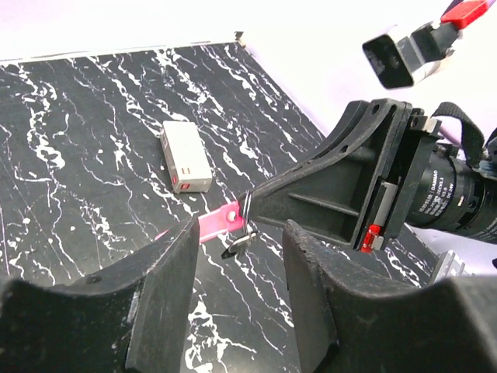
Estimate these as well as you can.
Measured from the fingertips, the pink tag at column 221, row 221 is 68 mm away.
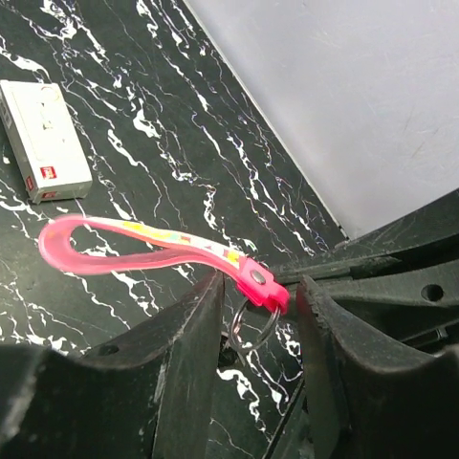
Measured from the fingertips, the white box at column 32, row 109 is 336 mm away.
